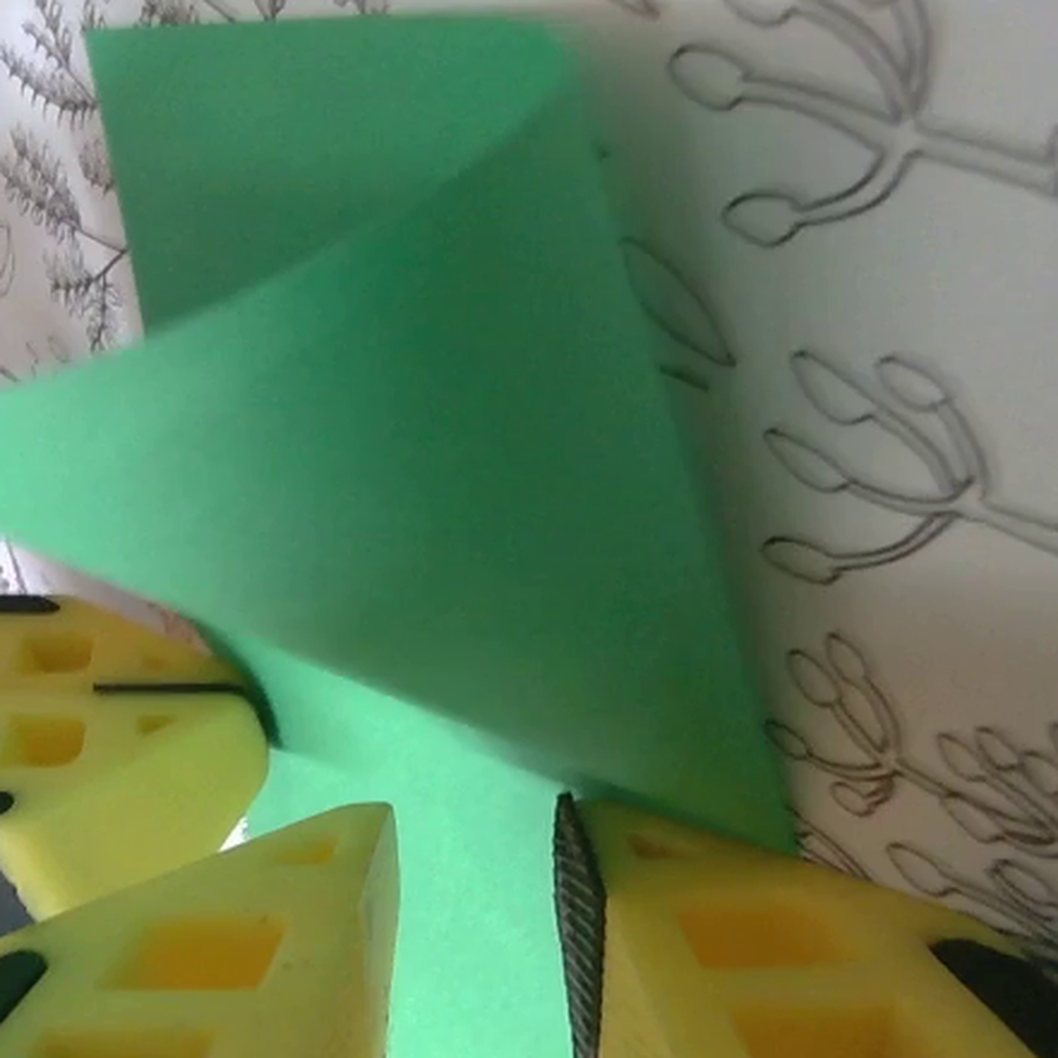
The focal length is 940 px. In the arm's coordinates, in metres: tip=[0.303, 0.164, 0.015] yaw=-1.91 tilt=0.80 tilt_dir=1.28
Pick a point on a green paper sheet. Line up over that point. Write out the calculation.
Green paper sheet: at (385, 447)
Where the gripper would land: (533, 803)
Gap right in the image ~ -0.013 m
Gap up in the image ~ 0.039 m
Image right, in the arm's axes = (cos(yaw), sin(yaw)) = (cos(-1.91), sin(-1.91)) = (-0.333, -0.943)
Image up, in the arm's axes = (-sin(yaw), cos(yaw)) = (0.943, -0.333)
Move = gap right * image right + gap up * image up = -0.013 * (-0.333, -0.943) + 0.039 * (0.943, -0.333) = (0.041, -0.001) m
Goal = tip + move = (0.303, 0.164) + (0.041, -0.001) = (0.344, 0.163) m
Length of the move = sqrt(0.041**2 + (-0.001)**2) = 0.041 m
Lined up before moving (within 0.02 m)? 0.041 >= 0.02, so no
